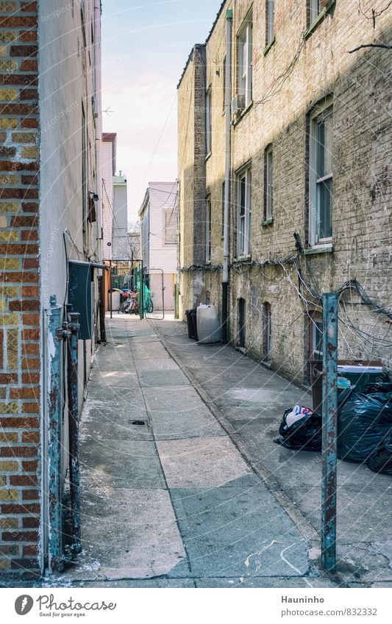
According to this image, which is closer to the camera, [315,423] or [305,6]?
[315,423]

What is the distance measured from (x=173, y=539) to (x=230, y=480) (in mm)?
1294

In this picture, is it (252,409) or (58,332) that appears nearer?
(58,332)

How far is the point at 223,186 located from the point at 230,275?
112 inches

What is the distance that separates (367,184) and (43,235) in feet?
15.4

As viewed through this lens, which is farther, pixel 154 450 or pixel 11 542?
pixel 154 450

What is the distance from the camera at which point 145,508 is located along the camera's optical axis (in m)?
4.56

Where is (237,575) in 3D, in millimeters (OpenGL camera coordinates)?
(253, -1588, -3508)

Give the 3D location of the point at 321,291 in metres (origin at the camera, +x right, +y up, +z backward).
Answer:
(1.83, 0.30, -8.47)

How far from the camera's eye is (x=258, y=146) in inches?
493

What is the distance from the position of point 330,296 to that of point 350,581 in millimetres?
1685

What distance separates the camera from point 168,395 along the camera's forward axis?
30.2ft

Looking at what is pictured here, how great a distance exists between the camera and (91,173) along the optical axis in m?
12.1

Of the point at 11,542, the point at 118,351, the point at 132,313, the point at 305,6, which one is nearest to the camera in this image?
the point at 11,542

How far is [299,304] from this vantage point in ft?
31.6

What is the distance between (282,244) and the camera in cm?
1060

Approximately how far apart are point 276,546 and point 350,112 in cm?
562

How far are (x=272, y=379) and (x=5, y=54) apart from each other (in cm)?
799

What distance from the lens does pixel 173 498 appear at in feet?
15.8

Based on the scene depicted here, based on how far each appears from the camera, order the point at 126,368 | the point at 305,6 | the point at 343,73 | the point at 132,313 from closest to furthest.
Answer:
the point at 343,73 < the point at 305,6 < the point at 126,368 < the point at 132,313

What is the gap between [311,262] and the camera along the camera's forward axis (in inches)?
351

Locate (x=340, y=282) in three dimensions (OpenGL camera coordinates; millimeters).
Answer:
(1927, 393, -7773)

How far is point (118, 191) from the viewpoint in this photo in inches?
1597
